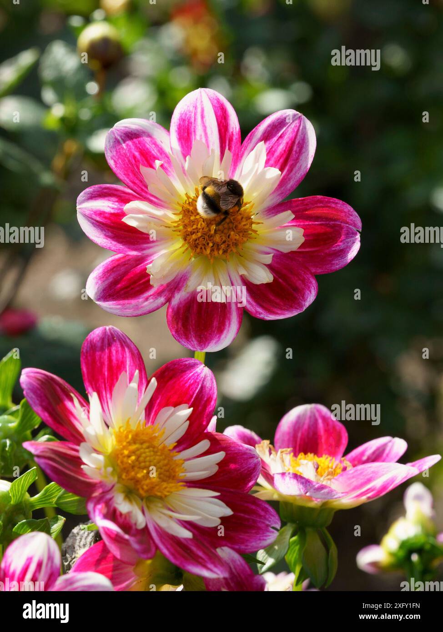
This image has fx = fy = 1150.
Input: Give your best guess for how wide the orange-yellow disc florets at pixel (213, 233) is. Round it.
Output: 3 centimeters
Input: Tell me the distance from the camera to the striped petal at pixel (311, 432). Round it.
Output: 40 centimeters
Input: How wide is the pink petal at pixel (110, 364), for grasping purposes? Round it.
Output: 2 centimeters
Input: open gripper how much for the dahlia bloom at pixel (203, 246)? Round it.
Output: 9 centimeters
